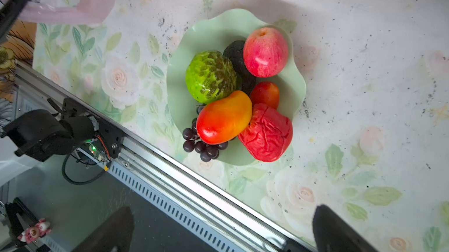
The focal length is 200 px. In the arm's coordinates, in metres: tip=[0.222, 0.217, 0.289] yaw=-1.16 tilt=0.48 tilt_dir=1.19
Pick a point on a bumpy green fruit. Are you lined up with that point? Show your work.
Bumpy green fruit: at (210, 71)
Spot straight below the gripper: (265, 130)
Gap right in the picture: about -0.072 m
Gap up in the picture: about 0.068 m
Picture right, in the arm's axes = (cos(yaw), sin(yaw)) = (cos(-1.16), sin(-1.16)) = (0.399, -0.917)
Picture up, in the arm's axes = (-sin(yaw), cos(yaw)) = (0.917, 0.399)
Move = gap right * picture right + gap up * picture up = -0.072 * (0.399, -0.917) + 0.068 * (0.917, 0.399) = (0.034, 0.093) m
Target = tip + move = (0.222, 0.217) + (0.034, 0.093) = (0.256, 0.310) m
Distance to move = sqrt(0.034^2 + 0.093^2) = 0.099 m
Lined up (within 0.02 m)? 0.099 >= 0.02, so no
